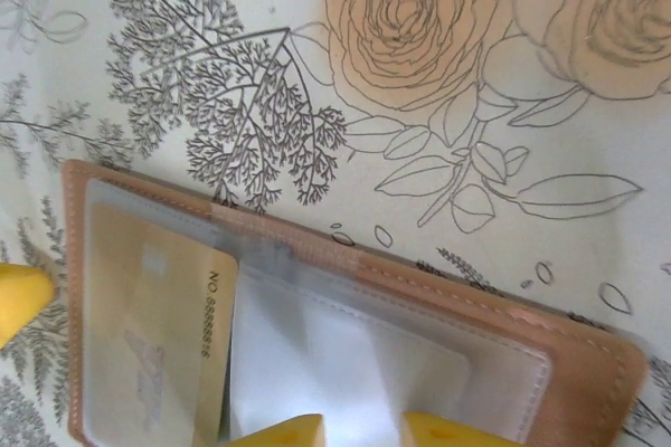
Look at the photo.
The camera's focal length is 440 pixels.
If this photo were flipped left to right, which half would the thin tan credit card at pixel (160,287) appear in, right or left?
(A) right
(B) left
A
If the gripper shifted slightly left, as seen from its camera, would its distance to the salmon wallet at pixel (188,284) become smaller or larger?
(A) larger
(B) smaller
B
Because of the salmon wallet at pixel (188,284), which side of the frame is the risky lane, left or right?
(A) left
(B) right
A
